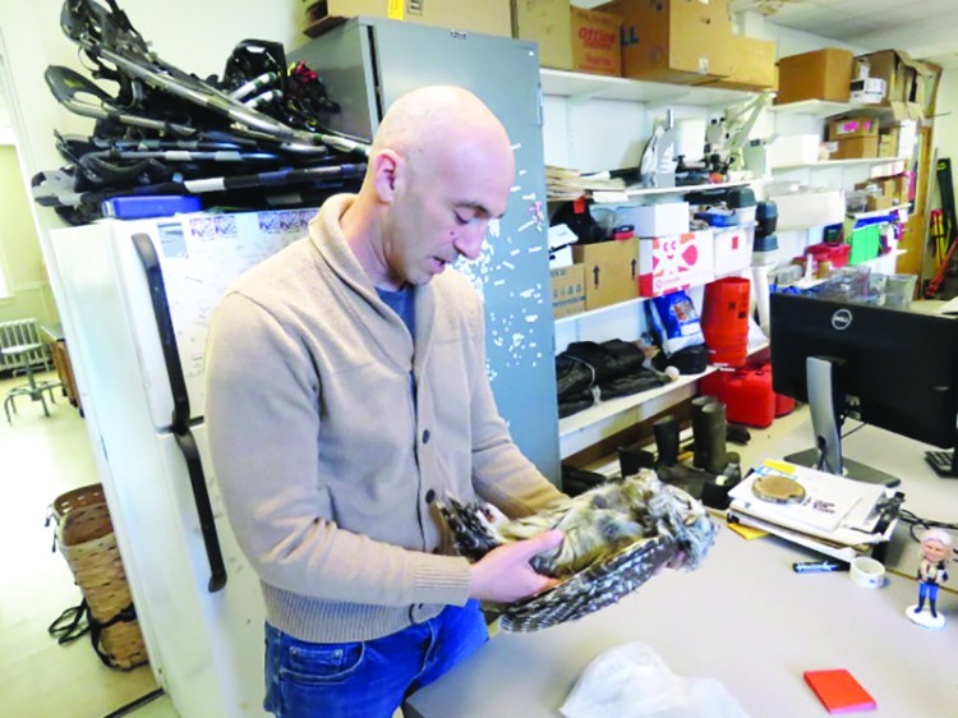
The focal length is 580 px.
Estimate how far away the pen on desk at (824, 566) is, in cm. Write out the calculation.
Edge pixels: (792, 568), (848, 565)
Real size ≈ 12.0 cm
Apparent size = √((848 - 792)² + (568 - 565)²) = 56 px
Distance from the camera = focal length · real size / apparent size = 580 · 12.0 / 56 = 124.3 cm
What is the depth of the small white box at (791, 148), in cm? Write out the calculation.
Edge pixels: (768, 153), (820, 147)
Real size ≈ 36.9 cm
Apparent size = √((820 - 768)² + (153 - 147)²) = 52 px
Distance from the camera = focal length · real size / apparent size = 580 · 36.9 / 52 = 411.6 cm
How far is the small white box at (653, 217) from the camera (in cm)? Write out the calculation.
Edge pixels: (617, 222), (691, 216)
Real size ≈ 37.3 cm
Apparent size = √((691 - 617)² + (222 - 216)²) = 74 px
Distance from the camera = focal length · real size / apparent size = 580 · 37.3 / 74 = 292.4 cm
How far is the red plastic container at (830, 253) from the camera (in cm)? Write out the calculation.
Edge pixels: (805, 253), (850, 255)
Real size ≈ 35.3 cm
Apparent size = √((850 - 805)² + (255 - 253)²) = 45 px
Distance from the camera = focal length · real size / apparent size = 580 · 35.3 / 45 = 455.0 cm
